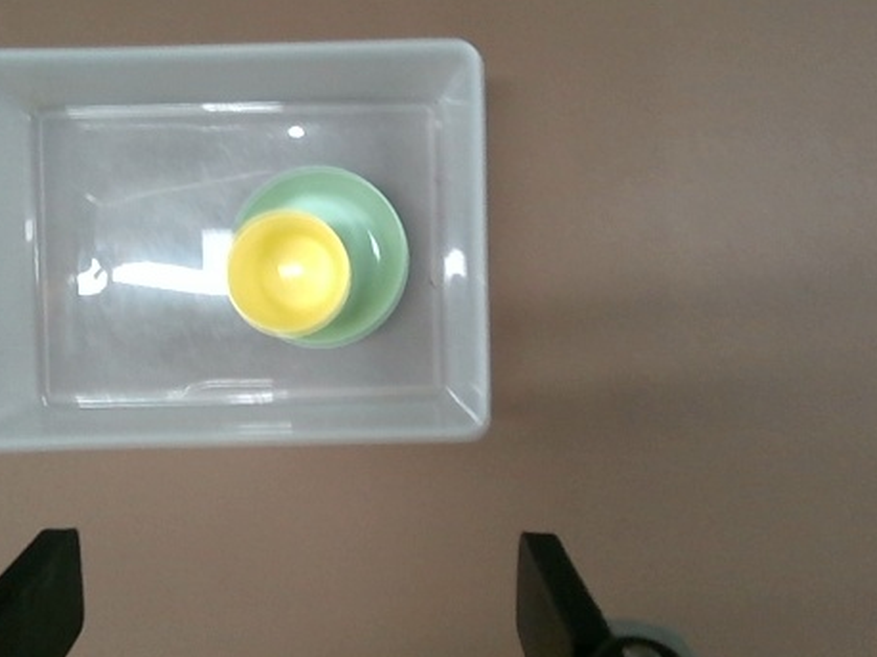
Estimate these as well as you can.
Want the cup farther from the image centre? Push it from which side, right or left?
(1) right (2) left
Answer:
1
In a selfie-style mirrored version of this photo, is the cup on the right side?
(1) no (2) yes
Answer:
2
